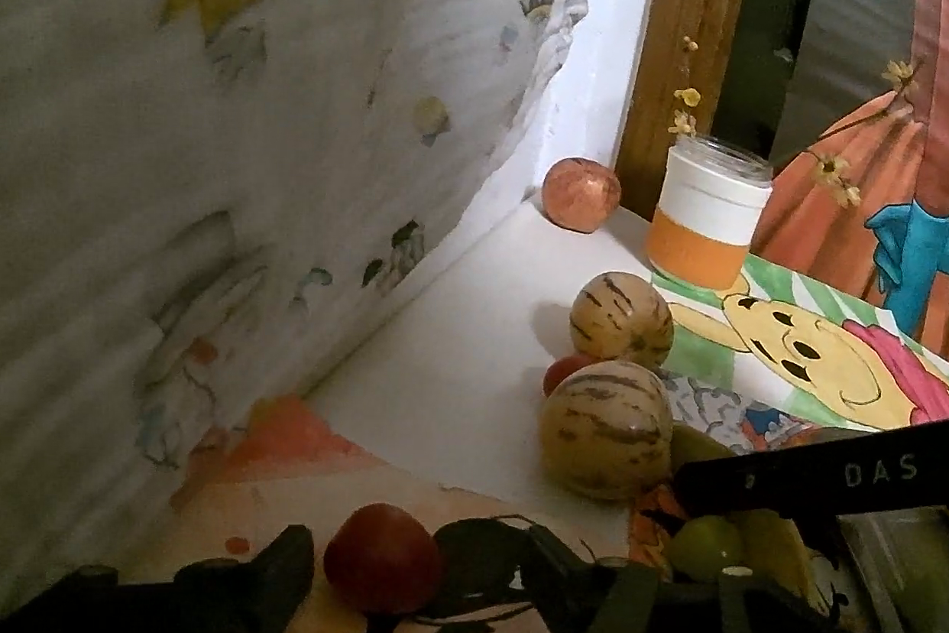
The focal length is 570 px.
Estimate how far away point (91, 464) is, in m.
0.095
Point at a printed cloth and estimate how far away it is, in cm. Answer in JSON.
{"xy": [107, 176], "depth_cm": 7.1}
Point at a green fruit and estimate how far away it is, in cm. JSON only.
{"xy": [707, 543], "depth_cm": 16.8}
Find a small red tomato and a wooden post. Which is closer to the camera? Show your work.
Small red tomato: pixel (383, 568), depth ≈ 14.6 cm
Wooden post: pixel (688, 24), depth ≈ 35.6 cm
Compare the depths: 14.6 < 35.6
Closer to the camera: small red tomato
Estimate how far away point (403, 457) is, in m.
0.208
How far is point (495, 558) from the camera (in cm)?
17.9
